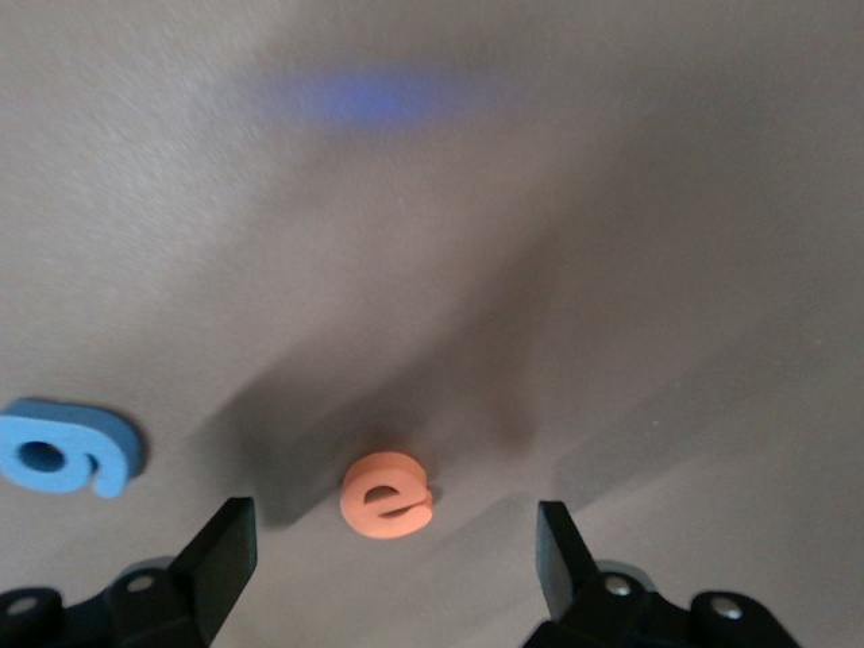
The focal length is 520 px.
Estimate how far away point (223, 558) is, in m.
0.128
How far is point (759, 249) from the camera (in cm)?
13.4
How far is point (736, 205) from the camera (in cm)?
12.9
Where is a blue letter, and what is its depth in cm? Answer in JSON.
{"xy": [68, 465], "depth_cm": 13.7}
